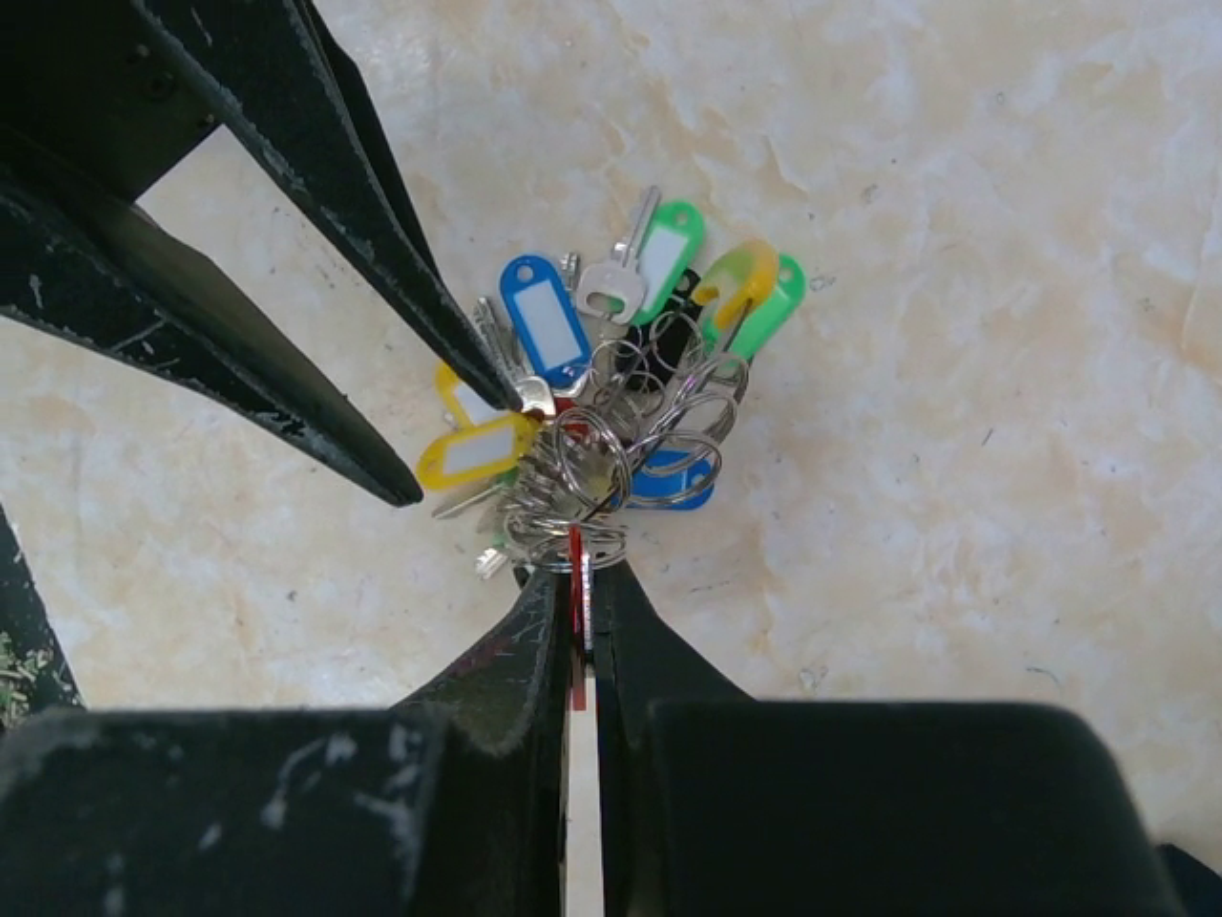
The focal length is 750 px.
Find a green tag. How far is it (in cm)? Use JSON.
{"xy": [676, 228], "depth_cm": 27.0}
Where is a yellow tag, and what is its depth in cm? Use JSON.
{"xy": [485, 449], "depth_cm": 26.1}
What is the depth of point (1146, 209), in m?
0.29
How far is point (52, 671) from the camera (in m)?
0.29
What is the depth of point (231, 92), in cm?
9.4
